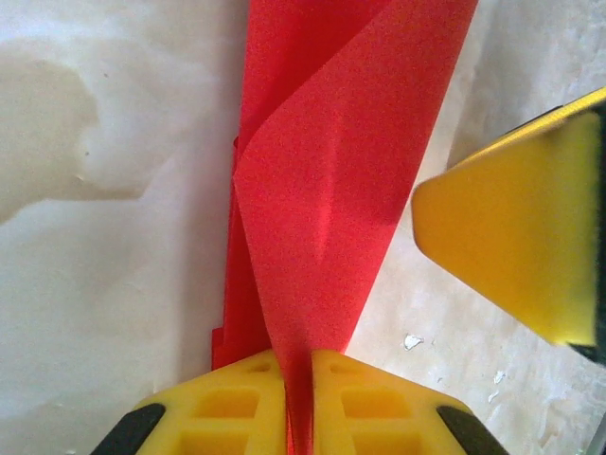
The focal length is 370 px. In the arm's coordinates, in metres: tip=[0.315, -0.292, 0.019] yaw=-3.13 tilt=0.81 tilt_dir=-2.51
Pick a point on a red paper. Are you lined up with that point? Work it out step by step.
Red paper: pixel (331, 190)
Going straight down, the gripper lands at: (287, 360)
Gap right in the picture ≈ 0.010 m
Gap up in the picture ≈ 0.045 m
Picture right, in the arm's axes = (cos(yaw), sin(yaw)) = (cos(-3.13), sin(-3.13)) = (-1.000, -0.012)
Picture up, in the arm's axes = (-sin(yaw), cos(yaw)) = (0.012, -1.000)
Move = gap right × picture right + gap up × picture up = 0.010 × (-1.000, -0.012) + 0.045 × (0.012, -1.000) = (-0.009, -0.045) m
Goal = tip + move = (0.315, -0.292) + (-0.009, -0.045) = (0.306, -0.337) m
Distance to move = √((-0.009)² + (-0.045)²) = 0.046 m
Lined up (within 0.02 m)? 0.046 ≥ 0.02, so no
